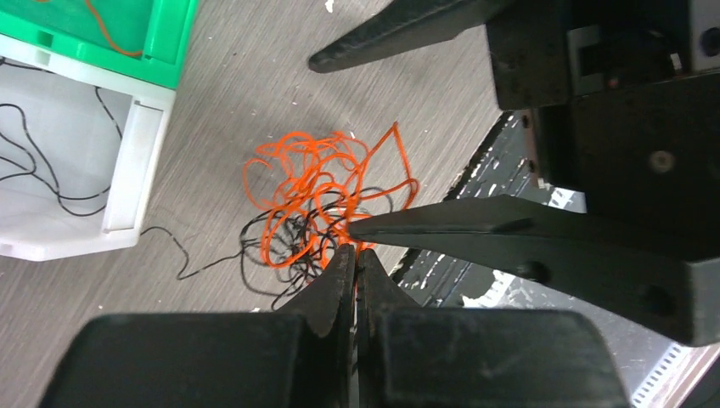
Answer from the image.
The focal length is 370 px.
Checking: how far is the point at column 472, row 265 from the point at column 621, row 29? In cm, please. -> 32.0 cm
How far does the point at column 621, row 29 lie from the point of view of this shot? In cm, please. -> 10.9 cm
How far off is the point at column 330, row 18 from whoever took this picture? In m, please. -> 0.298 m
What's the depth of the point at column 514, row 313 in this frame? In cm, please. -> 3.5 cm
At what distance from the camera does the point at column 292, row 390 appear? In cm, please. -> 3.6 cm
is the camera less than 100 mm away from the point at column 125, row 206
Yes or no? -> No
